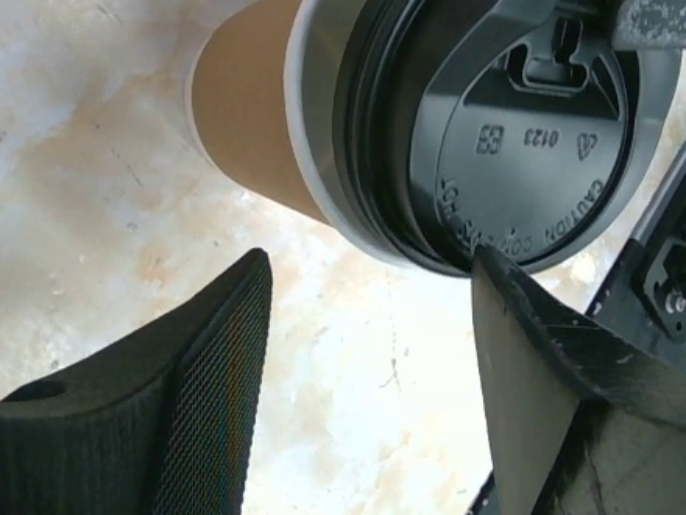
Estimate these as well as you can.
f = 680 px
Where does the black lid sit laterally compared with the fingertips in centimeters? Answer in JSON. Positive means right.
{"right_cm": 2.2}
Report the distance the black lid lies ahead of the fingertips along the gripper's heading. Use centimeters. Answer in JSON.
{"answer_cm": 1.4}
